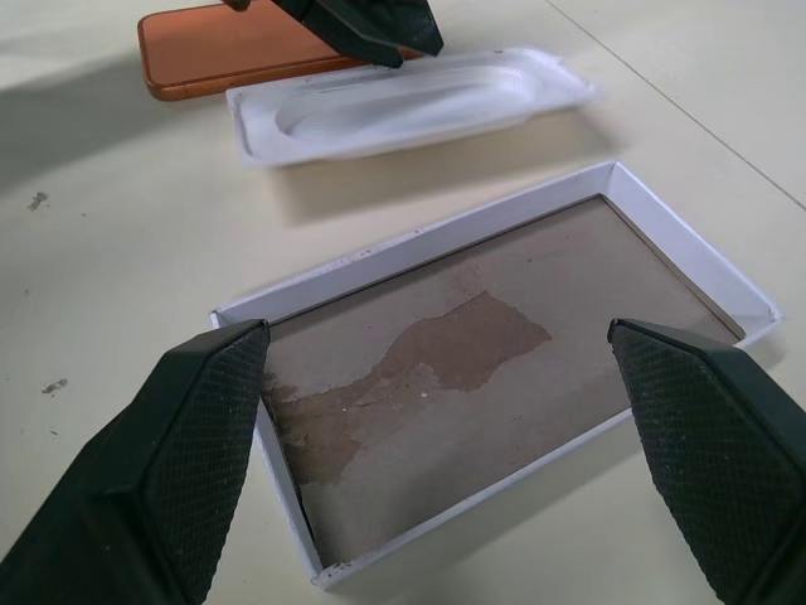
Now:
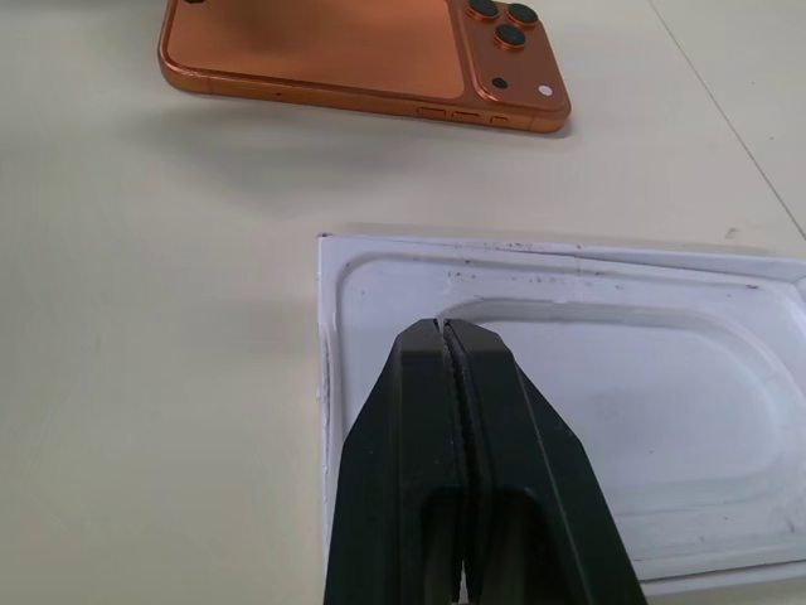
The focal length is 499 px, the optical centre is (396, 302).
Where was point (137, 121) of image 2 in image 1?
[147, 140]
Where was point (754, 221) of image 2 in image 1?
[595, 76]
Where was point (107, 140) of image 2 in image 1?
[132, 156]
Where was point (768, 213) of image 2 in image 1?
[605, 68]
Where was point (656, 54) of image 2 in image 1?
out of view
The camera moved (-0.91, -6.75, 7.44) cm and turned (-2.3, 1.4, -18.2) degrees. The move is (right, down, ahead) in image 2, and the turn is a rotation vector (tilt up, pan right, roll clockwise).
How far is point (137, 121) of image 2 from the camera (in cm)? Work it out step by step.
In image 1: (147, 140)
Lens distortion: small
With the camera's turn undone = (147, 140) rotated by (2.3, -1.4, 18.2) degrees = (196, 42)
Shift in y = 42 - 121 = -79 px
Pixels from centre = 42 - 302 = -260 px
Depth = (focal length * move down - pixels from centre * move ahead) / shift = (499 * (-6.75) - (-260) * 7.44) / (-79) = (-3368.25 - (-1934.4)) / (-79) = -1433.85 / (-79) = 18.1 cm
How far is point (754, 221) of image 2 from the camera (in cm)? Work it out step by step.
In image 1: (595, 76)
Lens distortion: small
With the camera's turn undone = (595, 76) rotated by (2.3, -1.4, 18.2) degrees = (648, 127)
Shift in x = 648 - 754 = -106 px
Pixels from centre = 648 - 396 = 252 px
Depth = (focal length * move right - pixels from centre * move ahead) / shift = (499 * (-0.91) - 252 * 7.44) / (-106) = (-454.09 - 1874.88) / (-106) = -2328.97 / (-106) = 22.0 cm
